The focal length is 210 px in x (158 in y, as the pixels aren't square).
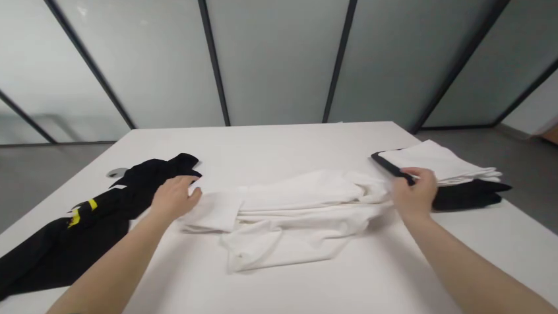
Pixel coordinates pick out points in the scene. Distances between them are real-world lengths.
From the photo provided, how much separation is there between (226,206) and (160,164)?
0.352m

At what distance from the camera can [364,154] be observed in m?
0.736

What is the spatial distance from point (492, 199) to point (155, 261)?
2.582 feet

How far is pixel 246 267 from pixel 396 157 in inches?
22.46

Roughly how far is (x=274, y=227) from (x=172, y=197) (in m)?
0.223

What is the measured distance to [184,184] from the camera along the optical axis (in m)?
0.411

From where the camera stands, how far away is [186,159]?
67.7 centimetres

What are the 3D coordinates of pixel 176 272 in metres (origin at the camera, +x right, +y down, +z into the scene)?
(-0.191, 0.286, 0.337)

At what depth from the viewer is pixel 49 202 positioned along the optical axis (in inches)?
19.52

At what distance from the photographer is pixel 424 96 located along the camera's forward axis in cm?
218.3

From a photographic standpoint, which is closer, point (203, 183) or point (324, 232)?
point (324, 232)

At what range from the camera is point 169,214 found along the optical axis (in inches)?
13.82

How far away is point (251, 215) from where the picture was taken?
17.54 inches

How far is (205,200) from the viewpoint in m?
0.487

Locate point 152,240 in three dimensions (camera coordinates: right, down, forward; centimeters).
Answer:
(-21.8, 19.0, 31.3)

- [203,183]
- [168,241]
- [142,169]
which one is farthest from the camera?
[142,169]

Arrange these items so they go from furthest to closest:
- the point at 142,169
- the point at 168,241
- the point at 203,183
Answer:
the point at 142,169 → the point at 203,183 → the point at 168,241

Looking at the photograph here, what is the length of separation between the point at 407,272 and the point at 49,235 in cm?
75.3

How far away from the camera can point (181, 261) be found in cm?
35.7

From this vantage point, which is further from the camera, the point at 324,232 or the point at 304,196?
the point at 304,196

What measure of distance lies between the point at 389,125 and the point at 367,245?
773 millimetres

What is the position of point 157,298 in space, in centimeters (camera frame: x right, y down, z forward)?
(-20.4, 31.5, 29.4)
